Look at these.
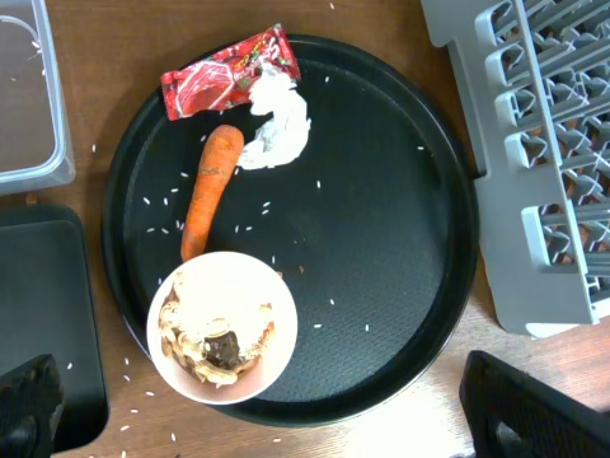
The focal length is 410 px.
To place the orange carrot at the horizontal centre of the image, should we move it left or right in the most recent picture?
right

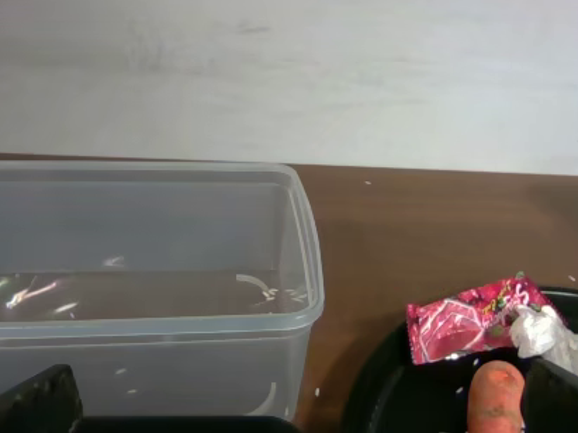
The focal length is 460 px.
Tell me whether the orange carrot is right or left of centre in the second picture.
right

